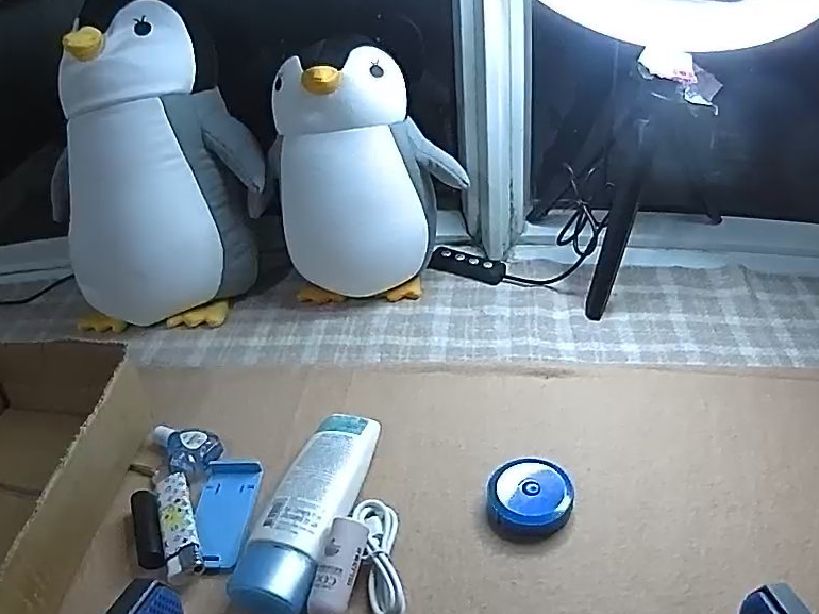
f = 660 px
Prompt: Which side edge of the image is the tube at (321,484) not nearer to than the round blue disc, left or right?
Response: right

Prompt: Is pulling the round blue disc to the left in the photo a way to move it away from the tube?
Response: no

